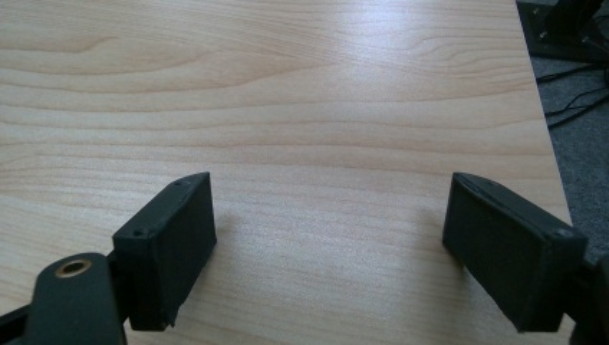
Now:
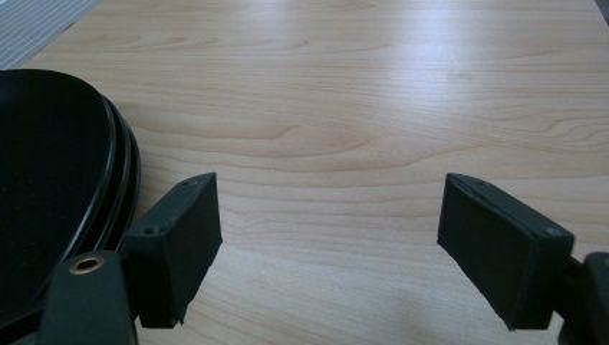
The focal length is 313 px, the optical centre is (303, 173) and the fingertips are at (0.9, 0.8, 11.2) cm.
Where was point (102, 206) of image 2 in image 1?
out of view
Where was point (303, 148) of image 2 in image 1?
[114, 64]
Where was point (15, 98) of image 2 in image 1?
out of view
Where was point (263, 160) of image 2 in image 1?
[56, 78]
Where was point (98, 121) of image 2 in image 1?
out of view
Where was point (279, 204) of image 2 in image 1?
[60, 133]
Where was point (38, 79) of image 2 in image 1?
out of view
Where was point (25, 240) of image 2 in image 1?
out of view
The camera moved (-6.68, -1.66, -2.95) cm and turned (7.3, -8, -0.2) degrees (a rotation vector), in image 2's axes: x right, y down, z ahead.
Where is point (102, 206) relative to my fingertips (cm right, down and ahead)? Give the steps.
Match in image 1: out of view, so can't triangulate
Depth by eye: about 13.4 cm
Right of the camera = (x - centre x) * depth / focal length = (102 - 303) * 13.4 / 313 = -8.6 cm
Down from the camera = (y - centre y) * depth / focal length = (206 - 173) * 13.4 / 313 = 1.4 cm
From the fingertips = (right, down, depth) - fingertips = (-8.6, 1.4, 13.4) - (0.9, 0.8, 11.2) = (-9.5, 0.6, 2.2) cm
Would the fingertips close on that exact spot? no
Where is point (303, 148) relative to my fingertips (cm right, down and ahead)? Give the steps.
Match in image 1: (114, 64)
Lens distortion: small
With the camera's turn undone = (114, 64) rotated by (-7.3, 8, 0.2) degrees = (175, 112)
Disparity in x = 175 - 303 = -128 px
Pixels from centre = 175 - 303 = -128 px
Depth = (focal length * move right - pixels from centre * move ahead) / disparity = (313 * (-6.68) - (-128) * (-2.95)) / (-128) = (-2090.84 - 377.6) / (-128) = -2468.44 / (-128) = 19.3 cm
Right of the camera = (x - centre x) * depth / focal length = (303 - 303) * 19.3 / 313 = 0.0 cm
Down from the camera = (y - centre y) * depth / focal length = (148 - 173) * 19.3 / 313 = -1.5 cm
From the fingertips = (right, down, depth) - fingertips = (0.0, -1.5, 19.3) - (0.9, 0.8, 11.2) = (-0.9, -2.3, 8.1) cm
Would the fingertips close on that exact spot? no
